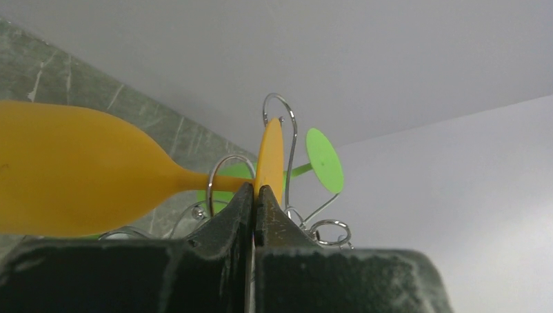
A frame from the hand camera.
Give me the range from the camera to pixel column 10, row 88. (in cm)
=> 36.5 cm, roughly.
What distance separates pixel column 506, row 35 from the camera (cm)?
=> Roughly 47.3 cm from the viewpoint.
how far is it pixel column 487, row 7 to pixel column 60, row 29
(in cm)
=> It's about 59.6 cm.
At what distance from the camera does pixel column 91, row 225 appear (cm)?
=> It's about 14.9 cm away.
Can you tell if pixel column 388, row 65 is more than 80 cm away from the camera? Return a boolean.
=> False
